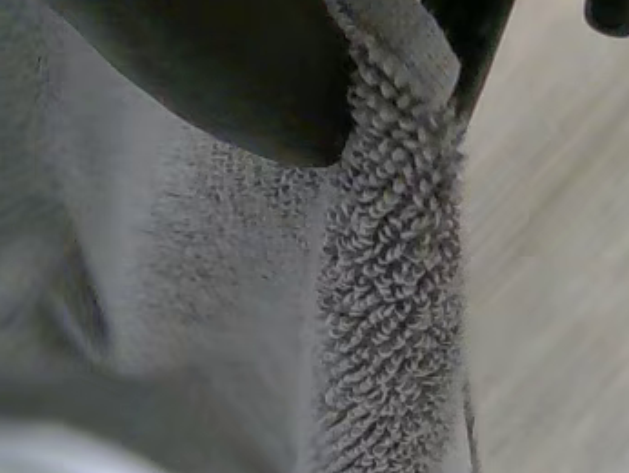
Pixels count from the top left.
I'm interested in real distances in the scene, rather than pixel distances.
Measured point to point, pixel 508,106 and pixel 600,131 are 8.8 centimeters apart.
Measured point to point, pixel 495,215 and pixel 559,384 are 15.5 centimeters apart.
Measured point to point, pixel 500,139 and pixel 608,450 are 27.8 centimeters apart.
Pixel 539,17 is at a depth of 63.6 centimeters.
Along the camera's viewing axis, pixel 608,450 is 53.4 centimeters out.
